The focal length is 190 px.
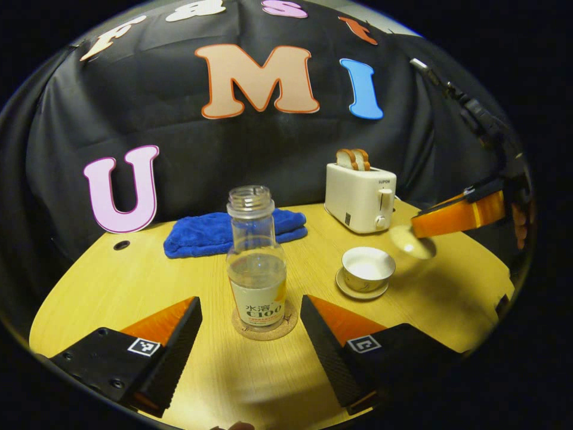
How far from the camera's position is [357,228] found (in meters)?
0.44

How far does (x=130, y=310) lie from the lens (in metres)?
0.18

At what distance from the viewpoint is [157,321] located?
0.262 feet

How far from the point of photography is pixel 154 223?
19.63 inches

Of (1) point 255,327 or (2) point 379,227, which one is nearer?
(1) point 255,327

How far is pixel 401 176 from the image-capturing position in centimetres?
68.4

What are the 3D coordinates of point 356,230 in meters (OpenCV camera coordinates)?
(0.171, 0.040, 0.440)

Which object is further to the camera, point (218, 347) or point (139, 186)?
point (139, 186)

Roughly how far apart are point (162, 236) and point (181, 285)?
22.6 cm

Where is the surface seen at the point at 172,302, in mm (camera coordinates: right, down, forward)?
(-167, 154, 224)

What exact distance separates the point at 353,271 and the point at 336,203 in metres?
0.27

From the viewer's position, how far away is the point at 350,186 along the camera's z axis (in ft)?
1.42

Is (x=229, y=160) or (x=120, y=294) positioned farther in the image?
(x=229, y=160)

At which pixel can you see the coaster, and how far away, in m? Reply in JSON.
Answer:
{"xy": [265, 328], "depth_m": 0.185}

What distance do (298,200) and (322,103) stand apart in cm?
37.4

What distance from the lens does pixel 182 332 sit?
79mm

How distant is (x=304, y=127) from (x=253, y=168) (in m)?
0.22

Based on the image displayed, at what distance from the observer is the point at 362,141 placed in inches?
22.69
